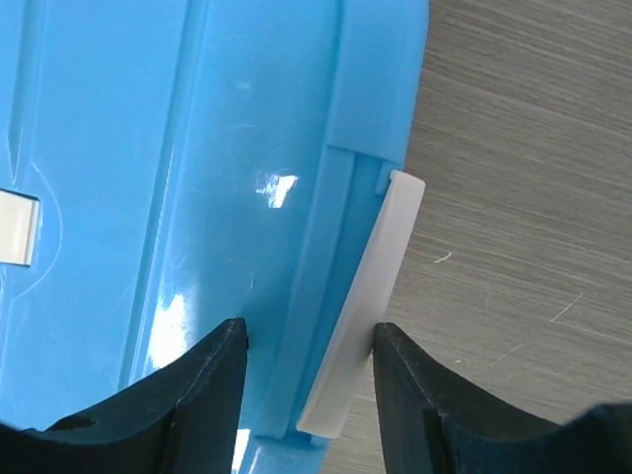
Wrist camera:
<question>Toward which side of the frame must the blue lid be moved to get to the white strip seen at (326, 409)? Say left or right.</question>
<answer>Right</answer>
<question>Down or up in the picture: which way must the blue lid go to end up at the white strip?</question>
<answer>Down</answer>
